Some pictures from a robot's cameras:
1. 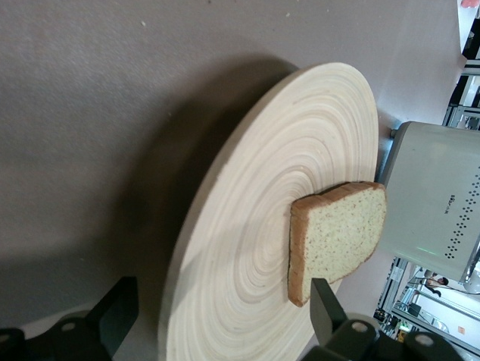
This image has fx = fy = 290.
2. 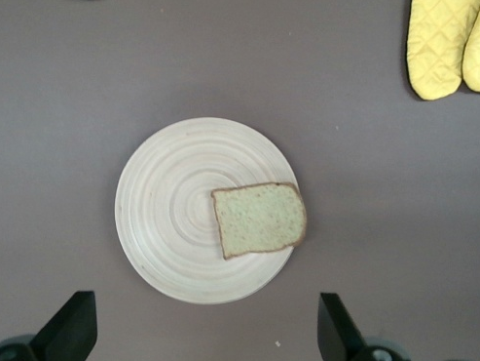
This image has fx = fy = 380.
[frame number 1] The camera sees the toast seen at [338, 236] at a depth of 29.9 centimetres.
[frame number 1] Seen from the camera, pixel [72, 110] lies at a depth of 11.7 centimetres.
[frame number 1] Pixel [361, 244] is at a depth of 34.3 centimetres.
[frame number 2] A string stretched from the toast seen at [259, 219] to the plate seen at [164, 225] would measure 15.9 centimetres.
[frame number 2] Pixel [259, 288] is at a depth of 65.4 centimetres.
